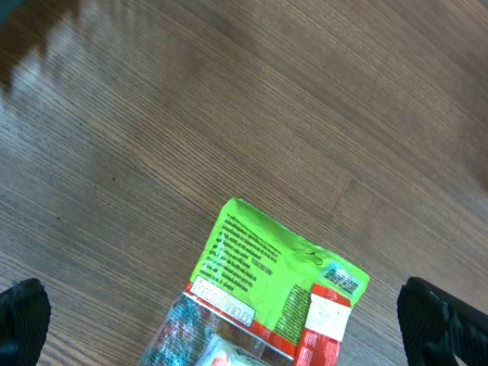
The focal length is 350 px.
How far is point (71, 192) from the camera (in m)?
0.242
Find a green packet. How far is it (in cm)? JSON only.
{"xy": [261, 265], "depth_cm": 25.3}
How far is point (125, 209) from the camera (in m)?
0.251
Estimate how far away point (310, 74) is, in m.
0.317
